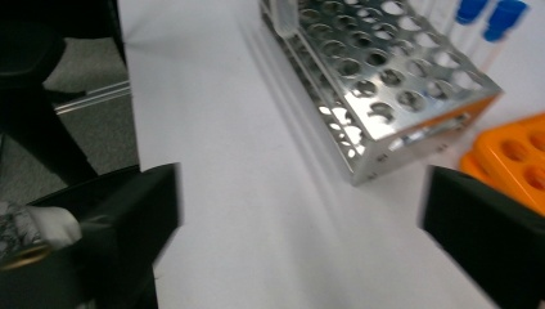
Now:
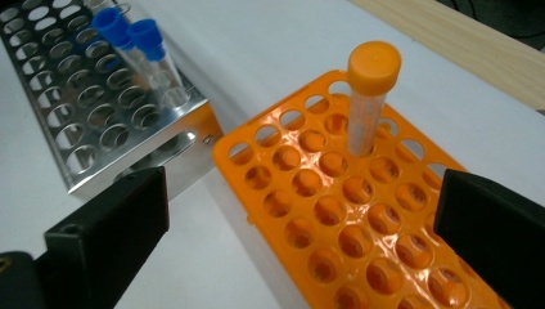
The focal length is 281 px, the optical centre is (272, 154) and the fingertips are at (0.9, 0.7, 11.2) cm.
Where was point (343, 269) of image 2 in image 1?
out of view
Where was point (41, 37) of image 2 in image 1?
out of view
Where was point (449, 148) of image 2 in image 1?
out of view
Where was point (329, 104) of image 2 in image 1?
out of view
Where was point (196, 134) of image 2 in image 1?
[463, 120]
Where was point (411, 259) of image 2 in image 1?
out of view
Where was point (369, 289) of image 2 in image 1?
out of view
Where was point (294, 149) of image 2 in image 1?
out of view
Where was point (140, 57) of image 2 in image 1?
[477, 33]
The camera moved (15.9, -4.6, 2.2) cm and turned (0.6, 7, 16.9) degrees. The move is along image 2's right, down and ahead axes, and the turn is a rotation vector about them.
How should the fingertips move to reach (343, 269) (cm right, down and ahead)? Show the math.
In image 1: out of view, so can't triangulate
Depth by eye: about 15.1 cm
Right of the camera = (x - centre x) * depth / focal length = (343 - 272) * 15.1 / 281 = 3.8 cm
Down from the camera = (y - centre y) * depth / focal length = (269 - 154) * 15.1 / 281 = 6.2 cm
Offset = (right, down, depth) - fingertips = (3.8, 6.2, 15.1) - (0.9, 0.7, 11.2) = (2.9, 5.5, 3.9) cm
Between the fingers? no
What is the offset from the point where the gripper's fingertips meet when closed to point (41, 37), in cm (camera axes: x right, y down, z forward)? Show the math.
In image 1: out of view, so can't triangulate
Depth by eye: about 24.0 cm
Right of the camera: about -19.9 cm
Down from the camera: about -10.1 cm
Offset = (right, down, depth) - fingertips = (-19.9, -10.1, 24.0) - (0.9, 0.7, 11.2) = (-20.8, -10.8, 12.8) cm
Between the fingers? no
